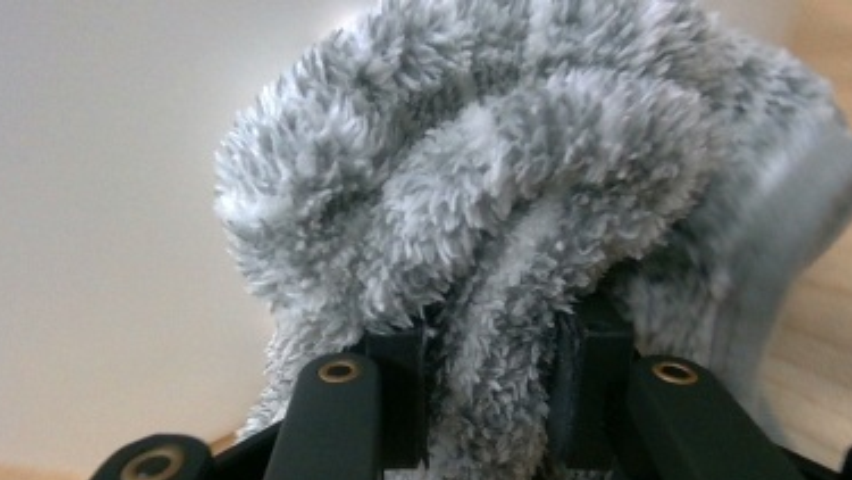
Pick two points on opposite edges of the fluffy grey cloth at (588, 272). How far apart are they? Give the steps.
Real span ≈ 9.3 cm
Endpoints: (244, 272), (796, 272)
Apparent span = 796 - 244 = 552 px
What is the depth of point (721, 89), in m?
0.08
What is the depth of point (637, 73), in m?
0.07
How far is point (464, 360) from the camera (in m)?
0.08
